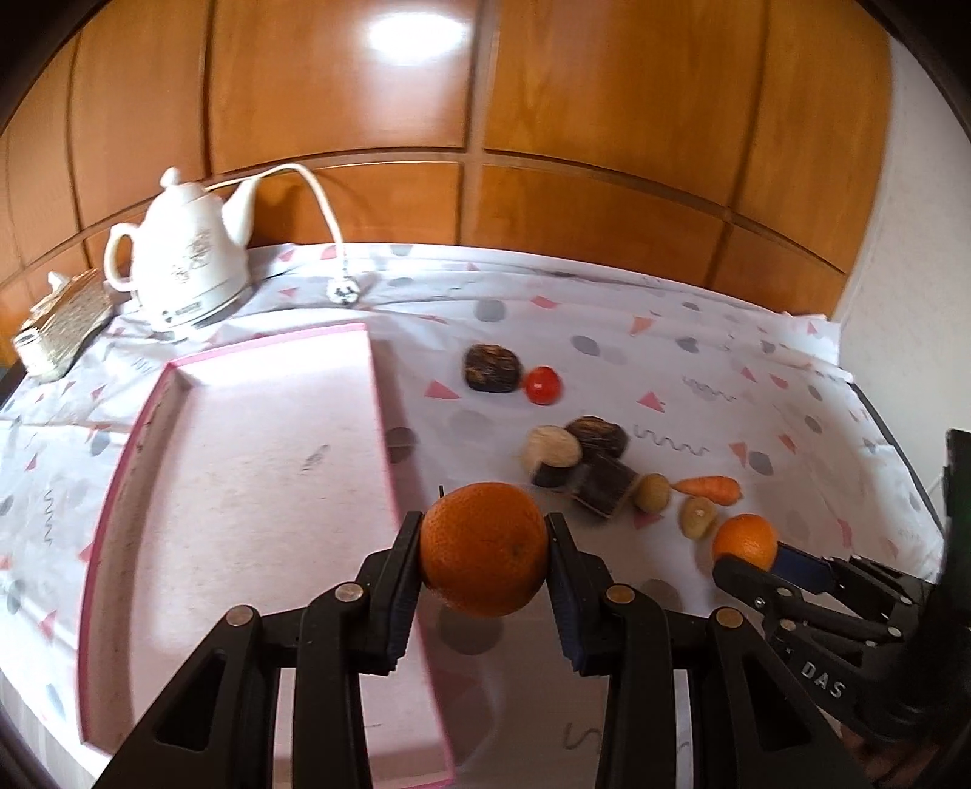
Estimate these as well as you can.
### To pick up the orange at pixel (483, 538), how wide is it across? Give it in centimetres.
3.5cm

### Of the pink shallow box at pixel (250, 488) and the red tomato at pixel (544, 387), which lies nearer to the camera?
the pink shallow box

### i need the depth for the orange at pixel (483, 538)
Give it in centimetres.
9.2cm

